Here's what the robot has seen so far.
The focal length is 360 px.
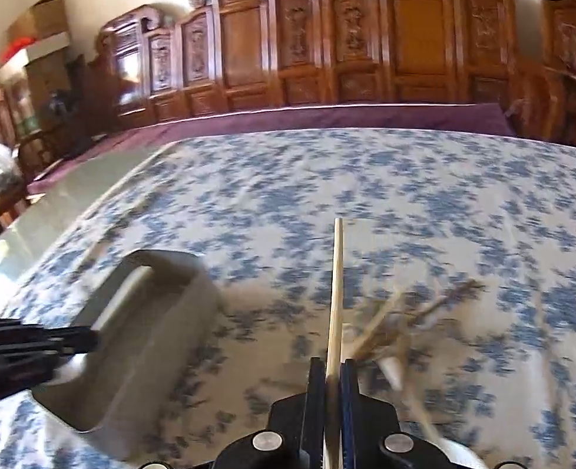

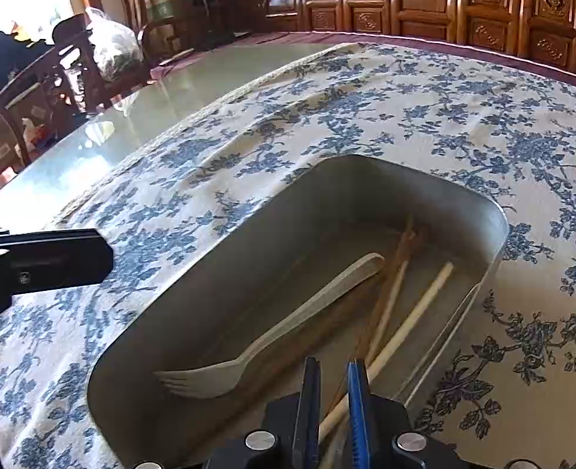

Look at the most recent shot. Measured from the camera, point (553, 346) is 15 cm away.
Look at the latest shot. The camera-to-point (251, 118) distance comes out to 44 cm.
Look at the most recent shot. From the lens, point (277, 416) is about 9 cm away.
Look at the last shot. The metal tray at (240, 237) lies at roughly 19 cm from the camera.
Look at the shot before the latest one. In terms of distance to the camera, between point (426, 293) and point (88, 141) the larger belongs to point (88, 141).
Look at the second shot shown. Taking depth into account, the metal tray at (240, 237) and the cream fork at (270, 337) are 6 cm apart.
